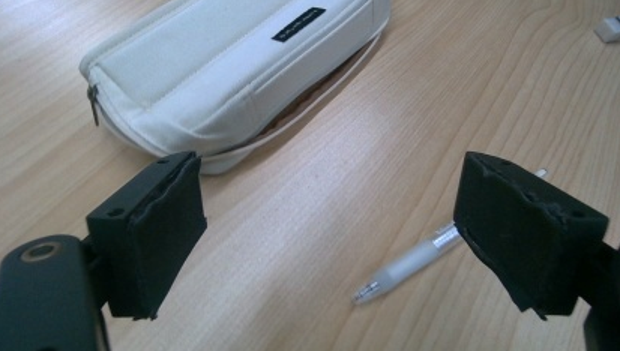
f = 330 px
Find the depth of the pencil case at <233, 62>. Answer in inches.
~7.5 inches
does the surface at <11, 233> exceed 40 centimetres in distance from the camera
no
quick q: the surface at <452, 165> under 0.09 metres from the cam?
no
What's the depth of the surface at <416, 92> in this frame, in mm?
~238 millimetres
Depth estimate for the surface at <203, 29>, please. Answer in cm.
~20.9 centimetres
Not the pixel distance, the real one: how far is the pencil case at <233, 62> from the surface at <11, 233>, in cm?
~16.0 centimetres
